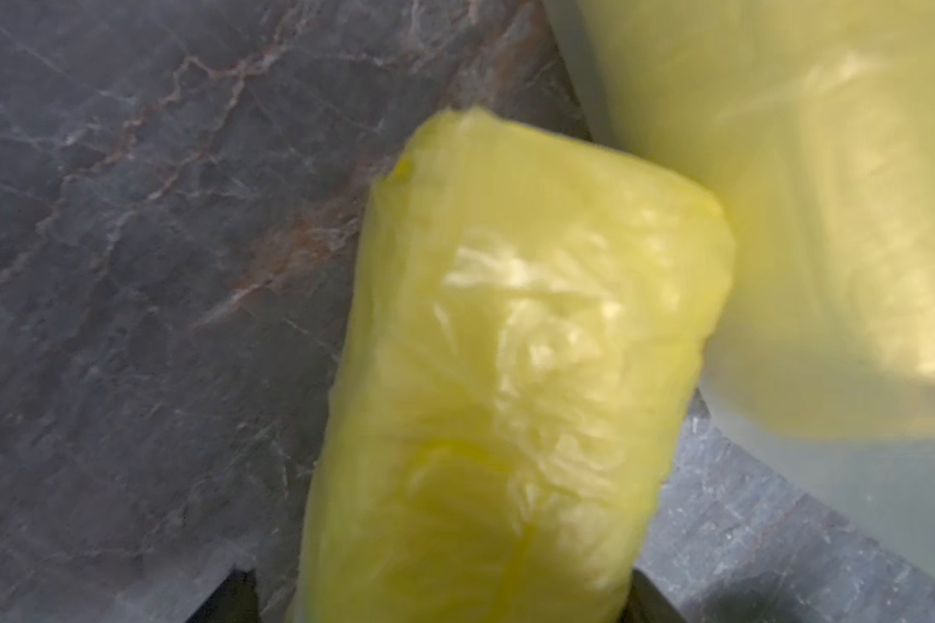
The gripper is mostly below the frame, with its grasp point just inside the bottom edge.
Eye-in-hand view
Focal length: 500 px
Question: Identify whether the smooth yellow roll @ x=772, y=27 is left or right of the gripper in the image. Reply in plain English.
Answer: With the gripper as reference, the smooth yellow roll @ x=772, y=27 sits to the right.

Question: How far forward must the end effector still travel before its fingertips come level with the smooth yellow roll @ x=772, y=27? Reply in plain English.
Answer: The fingertips would come level with the smooth yellow roll @ x=772, y=27 after a forward move of 1.4 cm.

